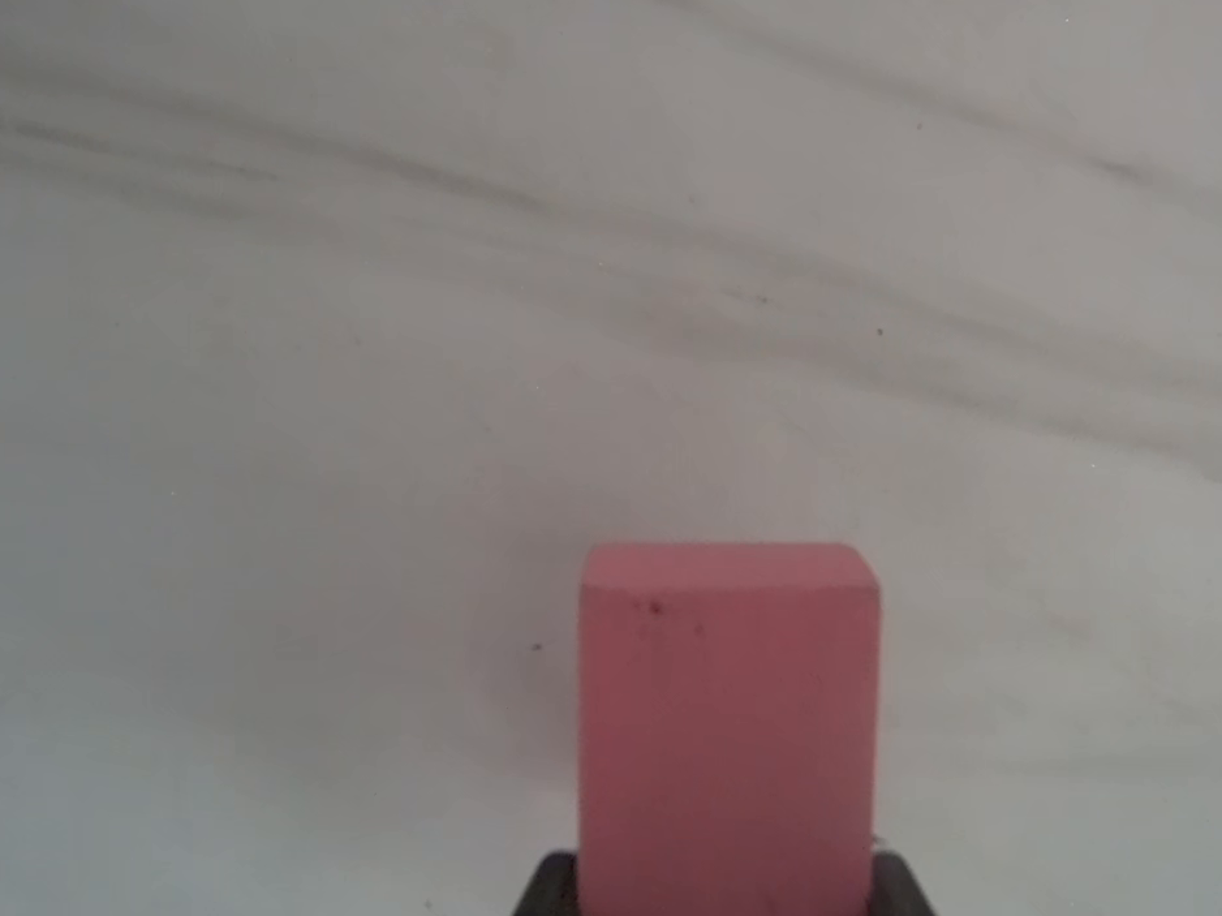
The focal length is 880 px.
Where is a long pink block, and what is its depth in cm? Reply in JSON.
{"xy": [730, 641], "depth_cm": 8.0}
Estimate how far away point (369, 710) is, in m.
0.11
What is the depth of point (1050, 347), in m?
0.15
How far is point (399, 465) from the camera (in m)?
0.11
